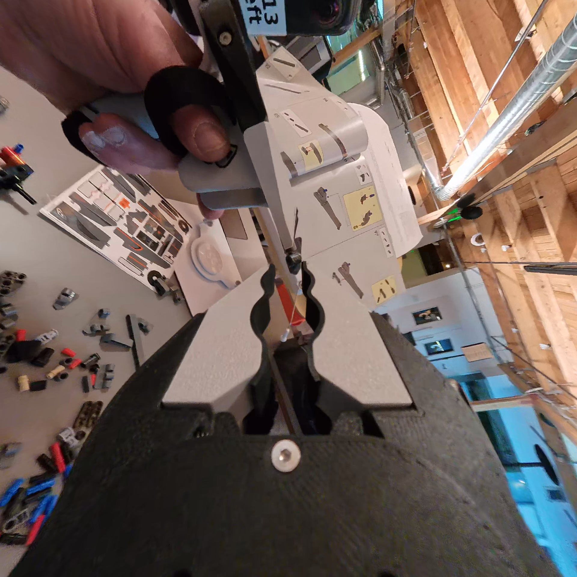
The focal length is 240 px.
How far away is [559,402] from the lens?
4.872 m

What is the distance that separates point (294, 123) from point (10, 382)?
1.370 ft

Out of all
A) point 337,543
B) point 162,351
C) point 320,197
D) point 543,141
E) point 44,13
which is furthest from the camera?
point 543,141

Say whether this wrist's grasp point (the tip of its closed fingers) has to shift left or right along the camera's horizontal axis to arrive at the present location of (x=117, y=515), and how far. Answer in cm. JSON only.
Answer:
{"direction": "left", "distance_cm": 3.0}

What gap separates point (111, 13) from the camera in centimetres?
11.0

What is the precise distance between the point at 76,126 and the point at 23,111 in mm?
224

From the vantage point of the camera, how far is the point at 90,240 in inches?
11.17

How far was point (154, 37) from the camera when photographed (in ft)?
0.383

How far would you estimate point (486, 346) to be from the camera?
3.651 meters

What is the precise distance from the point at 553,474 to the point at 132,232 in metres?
4.523

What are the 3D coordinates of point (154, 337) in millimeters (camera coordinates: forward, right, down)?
(318, -175, 64)

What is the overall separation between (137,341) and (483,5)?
19.142 feet

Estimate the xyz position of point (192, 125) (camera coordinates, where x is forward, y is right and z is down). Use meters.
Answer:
(0.122, -0.049, -0.082)

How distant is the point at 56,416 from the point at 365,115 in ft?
1.966

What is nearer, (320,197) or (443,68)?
(320,197)

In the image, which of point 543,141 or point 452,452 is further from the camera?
point 543,141

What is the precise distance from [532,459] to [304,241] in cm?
771.9

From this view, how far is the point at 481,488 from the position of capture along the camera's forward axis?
4.8 cm

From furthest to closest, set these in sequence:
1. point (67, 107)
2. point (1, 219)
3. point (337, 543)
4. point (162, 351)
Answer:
point (1, 219) > point (67, 107) > point (162, 351) > point (337, 543)

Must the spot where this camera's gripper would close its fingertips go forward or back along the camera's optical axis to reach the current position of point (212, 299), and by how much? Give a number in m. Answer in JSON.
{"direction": "forward", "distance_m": 0.278}

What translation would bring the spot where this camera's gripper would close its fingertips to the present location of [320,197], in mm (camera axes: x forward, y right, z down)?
(217, 48, -124)

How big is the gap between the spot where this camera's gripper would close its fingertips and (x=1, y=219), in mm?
278

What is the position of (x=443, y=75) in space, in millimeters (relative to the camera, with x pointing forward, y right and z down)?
(4617, 2949, -4067)

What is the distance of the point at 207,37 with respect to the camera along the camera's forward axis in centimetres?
11.5

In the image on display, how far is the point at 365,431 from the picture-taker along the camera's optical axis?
62mm

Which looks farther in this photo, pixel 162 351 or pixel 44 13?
pixel 44 13

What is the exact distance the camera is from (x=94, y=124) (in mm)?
135
